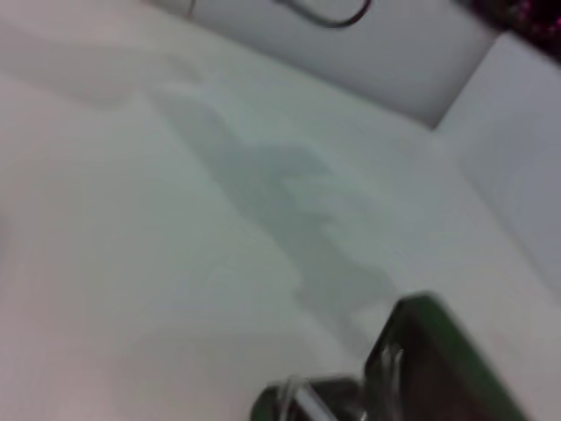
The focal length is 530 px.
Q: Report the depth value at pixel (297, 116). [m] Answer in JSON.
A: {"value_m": 0.469}
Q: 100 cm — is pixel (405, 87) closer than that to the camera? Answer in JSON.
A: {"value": true}
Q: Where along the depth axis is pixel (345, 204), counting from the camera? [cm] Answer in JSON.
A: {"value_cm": 38.5}
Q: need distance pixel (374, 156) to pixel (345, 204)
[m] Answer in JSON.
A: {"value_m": 0.109}
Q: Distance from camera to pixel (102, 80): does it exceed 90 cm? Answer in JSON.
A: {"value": false}
